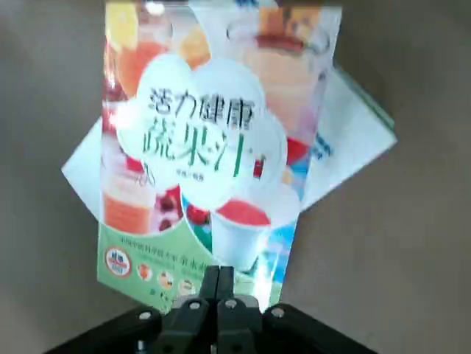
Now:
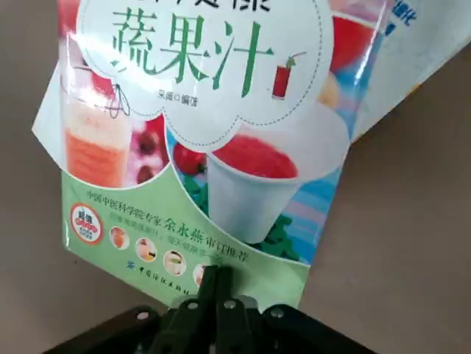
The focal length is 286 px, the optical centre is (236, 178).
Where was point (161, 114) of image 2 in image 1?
[178, 185]
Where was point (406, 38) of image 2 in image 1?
[328, 168]
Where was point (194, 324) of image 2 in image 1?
on the gripper
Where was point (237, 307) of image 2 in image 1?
on the gripper
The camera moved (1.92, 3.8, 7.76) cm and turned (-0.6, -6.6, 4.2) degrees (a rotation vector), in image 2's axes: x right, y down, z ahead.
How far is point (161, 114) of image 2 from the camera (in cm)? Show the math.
In image 1: (178, 185)
Lens distortion: small
Without the rotation = (178, 185) rotated by (0.6, 6.6, -4.2) degrees = (212, 185)
Disparity in y = 185 - 114 = 71 px
Pixels from centre = 185 - 178 = 7 px
Depth = (focal length * move down - pixels from centre * move ahead) / disparity = (286 * 3.8 - 7 * 7.76) / 71 = (1086.8 - 54.32) / 71 = 1032.48 / 71 = 14.5 cm
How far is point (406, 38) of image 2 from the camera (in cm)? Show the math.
In image 1: (328, 168)
Lens distortion: small
Without the rotation = (328, 168) rotated by (0.6, 6.6, -4.2) degrees = (365, 156)
Disparity in y = 156 - 38 = 118 px
Pixels from centre = 156 - 178 = -22 px
Depth = (focal length * move down - pixels from centre * move ahead) / disparity = (286 * 3.8 - (-22) * 7.76) / 118 = (1086.8 - (-170.72)) / 118 = 1257.52 / 118 = 10.7 cm
